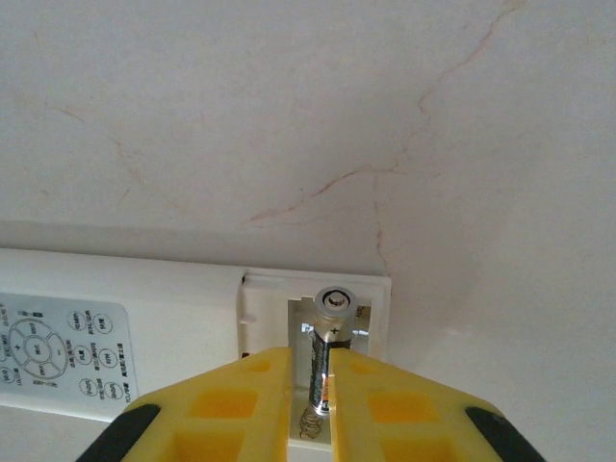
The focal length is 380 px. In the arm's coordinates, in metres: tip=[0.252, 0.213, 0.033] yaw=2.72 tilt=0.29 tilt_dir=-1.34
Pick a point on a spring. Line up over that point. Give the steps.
Spring: pixel (308, 418)
Where the gripper would land: (312, 362)
Offset right in the image: about -0.002 m
Offset up in the image: about -0.021 m
Image right, in the arm's axes = (cos(yaw), sin(yaw)) = (cos(2.72), sin(2.72)) = (-0.912, 0.409)
Image up, in the arm's axes = (-sin(yaw), cos(yaw)) = (-0.409, -0.912)
Move = offset right * image right + offset up * image up = -0.002 * (-0.912, 0.409) + (-0.021) * (-0.409, -0.912) = (0.010, 0.018) m
Target = tip + move = (0.252, 0.213) + (0.010, 0.018) = (0.262, 0.231) m
Length of the move = sqrt(0.010^2 + 0.018^2) = 0.021 m
Lined up before the move (within 0.02 m)? 0.021 >= 0.02, so no
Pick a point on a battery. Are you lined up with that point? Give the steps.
Battery: pixel (333, 317)
Where the gripper would land: (312, 362)
Offset right in the image: about 0.006 m
Offset up in the image: about 0.016 m
Image right, in the arm's axes = (cos(yaw), sin(yaw)) = (cos(2.72), sin(2.72)) = (-0.912, 0.409)
Image up, in the arm's axes = (-sin(yaw), cos(yaw)) = (-0.409, -0.912)
Move = offset right * image right + offset up * image up = 0.006 * (-0.912, 0.409) + 0.016 * (-0.409, -0.912) = (-0.012, -0.012) m
Target = tip + move = (0.252, 0.213) + (-0.012, -0.012) = (0.240, 0.201) m
Length of the move = sqrt((-0.012)^2 + (-0.012)^2) = 0.017 m
Lined up (within 0.02 m)? 0.017 < 0.02, so yes
